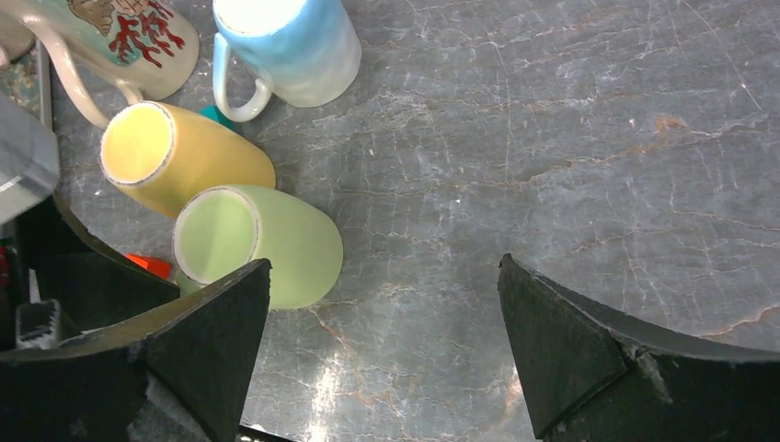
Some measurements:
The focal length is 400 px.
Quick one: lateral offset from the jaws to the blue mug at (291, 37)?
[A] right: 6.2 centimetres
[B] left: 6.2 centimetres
B
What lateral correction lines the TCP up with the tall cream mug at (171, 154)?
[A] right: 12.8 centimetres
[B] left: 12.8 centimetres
B
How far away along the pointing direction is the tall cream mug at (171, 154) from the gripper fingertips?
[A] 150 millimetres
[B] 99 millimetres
B
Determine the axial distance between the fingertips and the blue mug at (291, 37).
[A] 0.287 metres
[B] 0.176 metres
B
